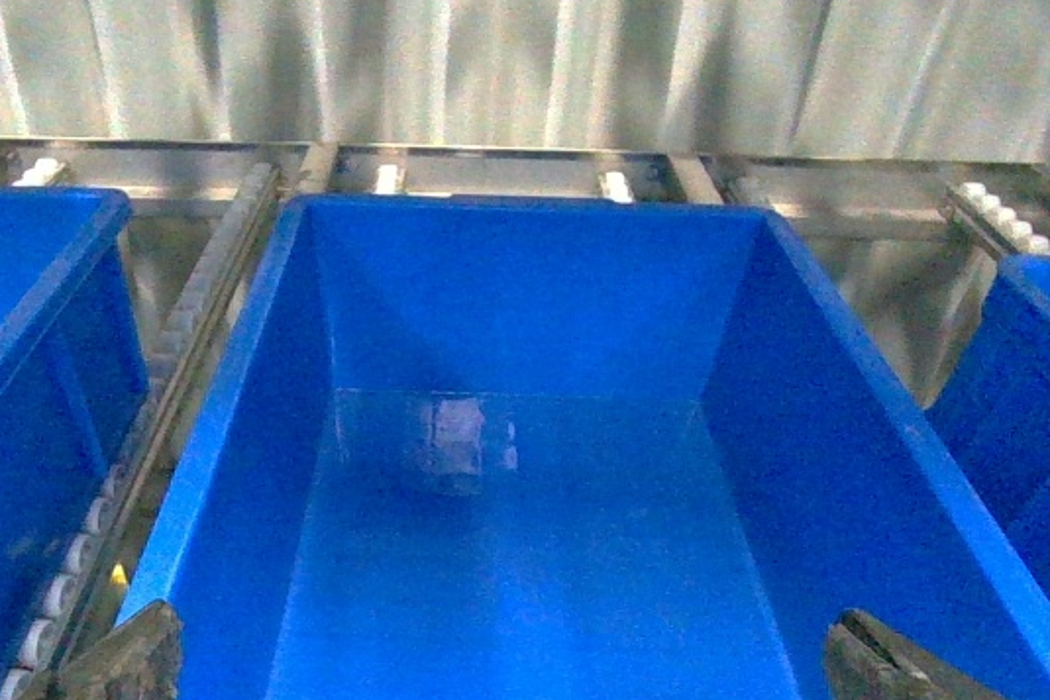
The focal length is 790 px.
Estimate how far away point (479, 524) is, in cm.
57.0
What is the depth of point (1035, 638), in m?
0.292
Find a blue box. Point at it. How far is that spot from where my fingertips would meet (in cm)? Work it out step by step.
Where the fingertips would meet: at (489, 621), depth ≈ 10.2 cm
Blue box: at (542, 483), depth ≈ 60.4 cm
Forward = object depth - fingertip depth = 60.4 - 10.2 = 50.2 cm
Right of the fingertips ≈ 8.5 cm
Down from the fingertips ≈ 0.0 cm
Straight-line distance = sqrt(forward^2 + right^2 + down^2) = sqrt(50.2^2 + 8.5^2 + 0.0^2) = 50.9 cm
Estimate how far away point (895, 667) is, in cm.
8.8
